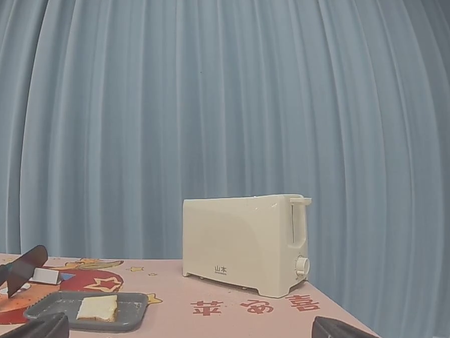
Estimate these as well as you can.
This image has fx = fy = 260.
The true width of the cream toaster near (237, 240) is 6 in.
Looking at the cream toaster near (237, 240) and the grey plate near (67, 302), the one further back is the cream toaster.
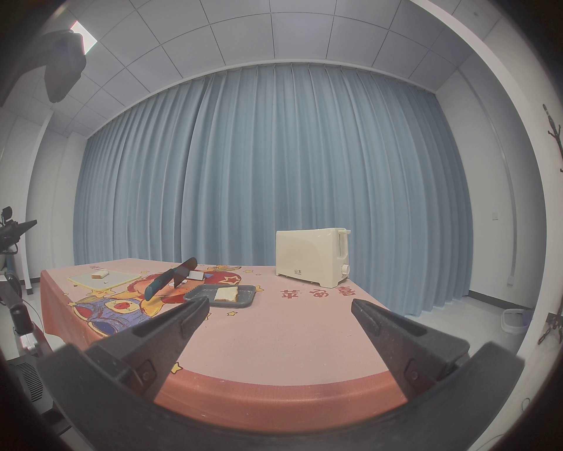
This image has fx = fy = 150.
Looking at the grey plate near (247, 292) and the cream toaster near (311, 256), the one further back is the cream toaster.
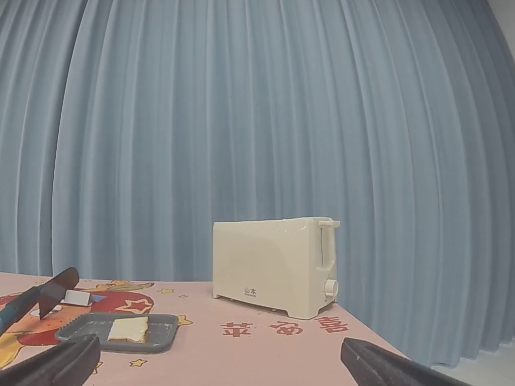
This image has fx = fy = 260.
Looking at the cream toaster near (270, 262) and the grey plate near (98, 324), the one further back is the cream toaster.
